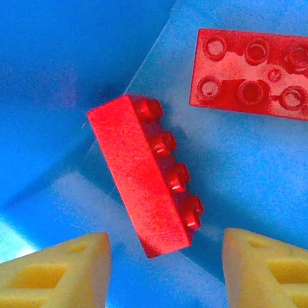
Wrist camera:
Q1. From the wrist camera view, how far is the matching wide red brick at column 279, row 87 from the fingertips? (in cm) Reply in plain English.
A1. The separation between the fingertips and the matching wide red brick at column 279, row 87 measures 7.2 centimetres.

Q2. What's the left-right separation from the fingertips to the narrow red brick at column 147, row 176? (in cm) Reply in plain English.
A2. Measured sideways from the fingers, the position of the narrow red brick at column 147, row 176 is 0.7 centimetres to the left.

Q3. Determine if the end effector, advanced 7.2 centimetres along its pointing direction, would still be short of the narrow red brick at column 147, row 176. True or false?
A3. false

